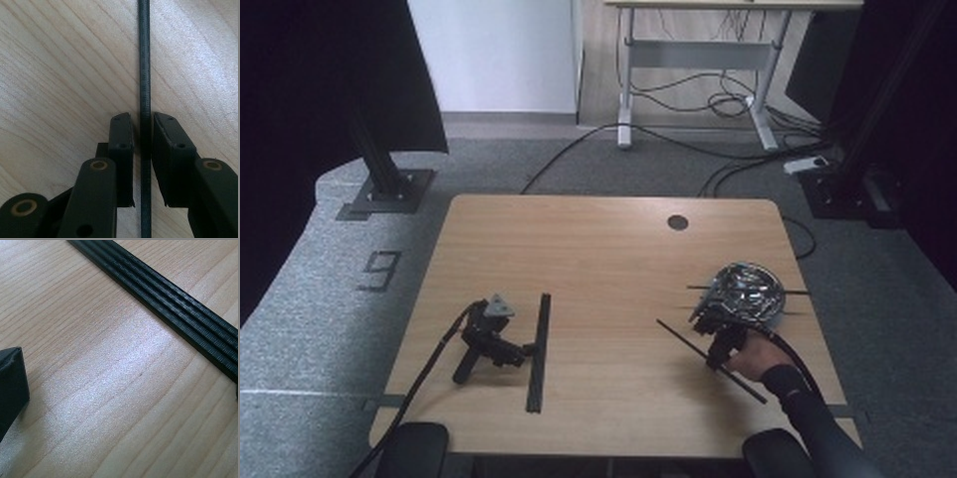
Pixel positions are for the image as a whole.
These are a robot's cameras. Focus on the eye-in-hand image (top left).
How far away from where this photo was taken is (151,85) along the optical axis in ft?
0.338

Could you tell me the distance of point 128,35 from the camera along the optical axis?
0.098 m

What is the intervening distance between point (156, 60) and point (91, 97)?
0.036 metres

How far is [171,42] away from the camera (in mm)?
98

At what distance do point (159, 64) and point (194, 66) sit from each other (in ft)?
0.055

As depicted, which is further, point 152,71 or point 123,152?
point 152,71

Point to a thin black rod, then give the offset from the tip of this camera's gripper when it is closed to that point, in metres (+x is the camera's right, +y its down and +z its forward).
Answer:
[143, 60], offset (0.000, -0.034, -0.013)

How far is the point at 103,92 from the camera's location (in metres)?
0.105

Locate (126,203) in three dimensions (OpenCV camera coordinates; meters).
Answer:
(0.003, 0.030, 0.076)

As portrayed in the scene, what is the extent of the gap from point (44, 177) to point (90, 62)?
0.218 feet

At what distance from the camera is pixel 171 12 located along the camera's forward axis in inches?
3.73

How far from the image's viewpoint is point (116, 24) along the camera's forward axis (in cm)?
9.7

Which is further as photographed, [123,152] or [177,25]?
[177,25]

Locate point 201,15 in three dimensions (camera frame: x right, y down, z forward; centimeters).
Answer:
(3.7, -4.6, 9.4)

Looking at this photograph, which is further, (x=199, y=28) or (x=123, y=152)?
(x=199, y=28)

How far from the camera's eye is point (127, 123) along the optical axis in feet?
0.270

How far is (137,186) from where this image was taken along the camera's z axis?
0.329 feet

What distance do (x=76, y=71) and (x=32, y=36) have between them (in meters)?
0.026
